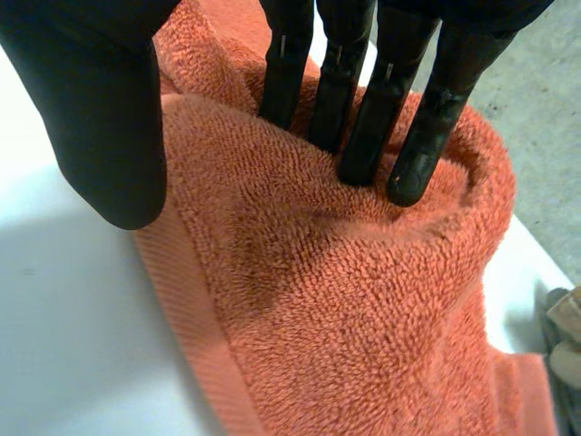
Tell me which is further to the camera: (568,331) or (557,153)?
(557,153)

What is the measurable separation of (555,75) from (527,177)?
15.2 cm

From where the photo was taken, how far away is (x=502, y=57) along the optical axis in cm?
55.3

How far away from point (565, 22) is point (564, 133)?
0.510 feet

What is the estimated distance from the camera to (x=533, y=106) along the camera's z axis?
54.3 cm

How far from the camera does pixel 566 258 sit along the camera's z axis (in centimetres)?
55.6

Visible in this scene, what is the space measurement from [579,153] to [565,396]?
16.49 inches

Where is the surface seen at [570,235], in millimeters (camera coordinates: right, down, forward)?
(438, 32, 548)

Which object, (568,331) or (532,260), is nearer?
(568,331)

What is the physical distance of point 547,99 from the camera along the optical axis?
53.1 cm

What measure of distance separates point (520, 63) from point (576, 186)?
0.674 ft

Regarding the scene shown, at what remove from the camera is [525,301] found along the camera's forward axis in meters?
0.342

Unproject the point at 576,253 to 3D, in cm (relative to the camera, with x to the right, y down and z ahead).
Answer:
(44.7, 6.0, 54.8)

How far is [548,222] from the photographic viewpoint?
56.1 centimetres

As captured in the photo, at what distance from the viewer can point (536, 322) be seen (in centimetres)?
32.9

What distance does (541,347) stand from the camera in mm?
299

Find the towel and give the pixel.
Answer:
(345, 301)
